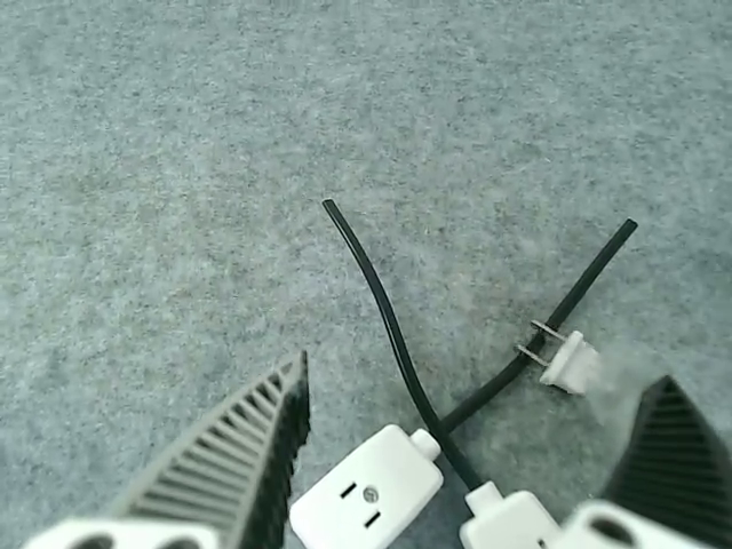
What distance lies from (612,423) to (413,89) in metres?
0.196

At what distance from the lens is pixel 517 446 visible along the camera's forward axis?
0.659 ft

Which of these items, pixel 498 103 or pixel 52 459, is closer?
pixel 52 459

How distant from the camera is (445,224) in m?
0.248

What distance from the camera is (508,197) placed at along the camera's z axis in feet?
0.833

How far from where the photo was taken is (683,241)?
9.44 inches

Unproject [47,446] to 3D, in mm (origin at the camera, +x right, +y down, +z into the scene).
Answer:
(-127, 69, 207)

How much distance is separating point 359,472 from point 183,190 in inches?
6.52

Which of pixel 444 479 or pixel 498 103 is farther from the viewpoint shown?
pixel 498 103

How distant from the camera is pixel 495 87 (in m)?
0.287

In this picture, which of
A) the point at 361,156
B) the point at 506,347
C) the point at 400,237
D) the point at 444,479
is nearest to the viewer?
the point at 444,479

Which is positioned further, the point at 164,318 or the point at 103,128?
the point at 103,128

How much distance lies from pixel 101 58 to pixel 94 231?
0.407 ft

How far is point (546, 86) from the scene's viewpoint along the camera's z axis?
0.940 ft

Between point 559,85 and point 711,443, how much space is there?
24.7 centimetres

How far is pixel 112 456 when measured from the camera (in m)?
0.204

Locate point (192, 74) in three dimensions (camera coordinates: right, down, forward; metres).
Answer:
(-0.099, -0.116, 0.300)

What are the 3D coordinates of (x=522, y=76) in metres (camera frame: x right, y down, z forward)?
(0.089, -0.112, 0.291)

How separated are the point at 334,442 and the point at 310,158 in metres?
0.143

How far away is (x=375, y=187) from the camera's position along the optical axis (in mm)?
259

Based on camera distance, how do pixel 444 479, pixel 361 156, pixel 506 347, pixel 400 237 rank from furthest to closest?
1. pixel 361 156
2. pixel 400 237
3. pixel 506 347
4. pixel 444 479

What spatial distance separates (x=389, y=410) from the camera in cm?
20.9

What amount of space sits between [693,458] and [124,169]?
0.891 ft
